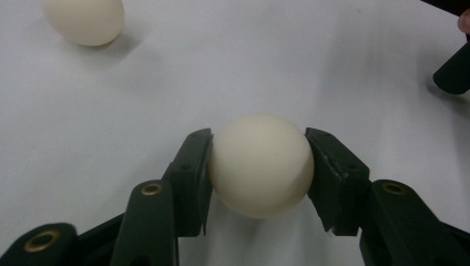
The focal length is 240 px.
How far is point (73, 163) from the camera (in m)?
0.107
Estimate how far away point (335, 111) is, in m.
0.157
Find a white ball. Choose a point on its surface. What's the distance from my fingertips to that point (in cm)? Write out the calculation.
Where the fingertips would meet: at (255, 149), depth ≈ 11.4 cm
White ball: at (262, 157), depth ≈ 7.0 cm
Ahead = object depth - fingertip depth = 7.0 - 11.4 = -4.4 cm
Right of the fingertips ≈ -0.2 cm
Down from the fingertips ≈ 0.0 cm
Distance = sqrt(ahead^2 + right^2 + down^2) = sqrt((-4.4)^2 + (-0.2)^2 + 0.0^2) = 4.4 cm
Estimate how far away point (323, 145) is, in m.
0.077
